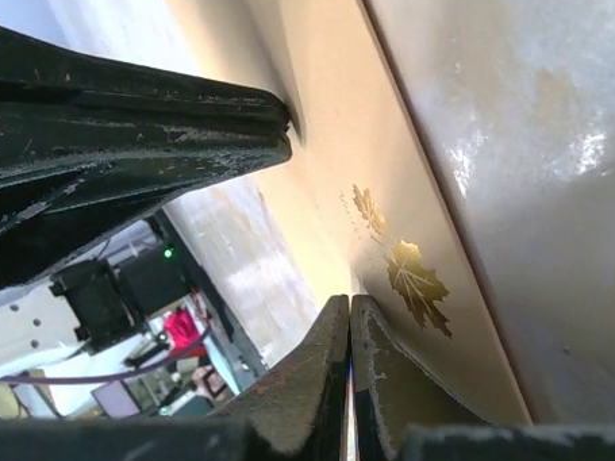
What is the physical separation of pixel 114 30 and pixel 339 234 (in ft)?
0.78

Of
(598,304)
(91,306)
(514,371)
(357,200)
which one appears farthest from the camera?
(91,306)

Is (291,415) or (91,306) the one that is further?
(91,306)

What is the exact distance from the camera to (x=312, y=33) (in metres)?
0.10

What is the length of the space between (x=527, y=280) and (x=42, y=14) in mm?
759

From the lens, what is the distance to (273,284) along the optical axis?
26.6 cm

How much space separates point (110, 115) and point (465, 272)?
0.07m

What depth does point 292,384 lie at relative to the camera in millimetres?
88

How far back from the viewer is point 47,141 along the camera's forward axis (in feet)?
0.34

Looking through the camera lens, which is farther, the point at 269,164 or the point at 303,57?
the point at 269,164

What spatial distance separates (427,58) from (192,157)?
0.06m

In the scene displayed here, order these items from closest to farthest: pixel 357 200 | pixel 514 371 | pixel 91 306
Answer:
pixel 514 371, pixel 357 200, pixel 91 306

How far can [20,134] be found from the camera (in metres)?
0.10

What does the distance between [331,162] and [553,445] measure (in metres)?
0.10

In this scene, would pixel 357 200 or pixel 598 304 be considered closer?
pixel 598 304

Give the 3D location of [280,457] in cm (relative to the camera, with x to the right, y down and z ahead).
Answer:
(-0.2, 1.6, 4.3)

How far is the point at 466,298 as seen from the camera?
95mm

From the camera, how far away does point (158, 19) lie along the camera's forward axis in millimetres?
209

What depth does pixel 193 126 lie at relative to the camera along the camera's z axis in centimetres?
11.5

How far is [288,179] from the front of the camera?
161mm

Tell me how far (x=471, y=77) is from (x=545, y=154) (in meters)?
0.01

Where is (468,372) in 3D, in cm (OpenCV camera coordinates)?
(3.1, 2.7, 11.0)

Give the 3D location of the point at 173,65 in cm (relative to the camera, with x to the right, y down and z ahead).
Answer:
(-5.0, -6.2, 22.6)
